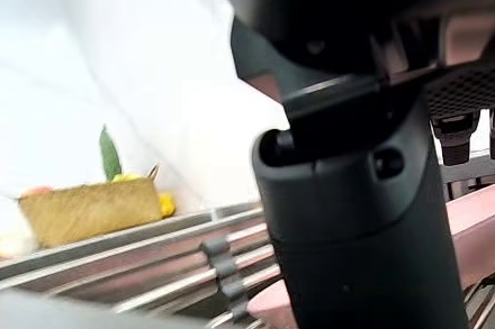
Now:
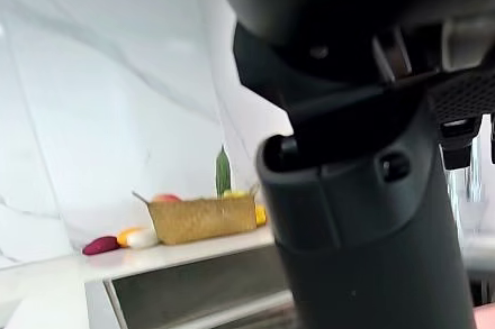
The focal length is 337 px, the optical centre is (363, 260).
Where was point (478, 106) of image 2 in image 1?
on the gripper
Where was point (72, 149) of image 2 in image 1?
out of view
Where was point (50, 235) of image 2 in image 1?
out of view
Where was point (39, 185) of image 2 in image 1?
out of view
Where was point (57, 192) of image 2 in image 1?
out of view
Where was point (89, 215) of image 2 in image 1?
out of view
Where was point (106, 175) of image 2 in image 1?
out of view
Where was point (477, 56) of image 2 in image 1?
on the gripper
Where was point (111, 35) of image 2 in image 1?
out of view
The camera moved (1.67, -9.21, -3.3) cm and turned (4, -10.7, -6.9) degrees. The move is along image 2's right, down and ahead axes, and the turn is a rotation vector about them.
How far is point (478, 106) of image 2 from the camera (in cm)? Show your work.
In image 1: it moves with the camera, so can't triangulate
Estimated depth ≈ 7.0 cm
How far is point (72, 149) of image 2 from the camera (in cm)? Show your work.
In image 1: out of view, so can't triangulate
Estimated depth ≈ 93.1 cm
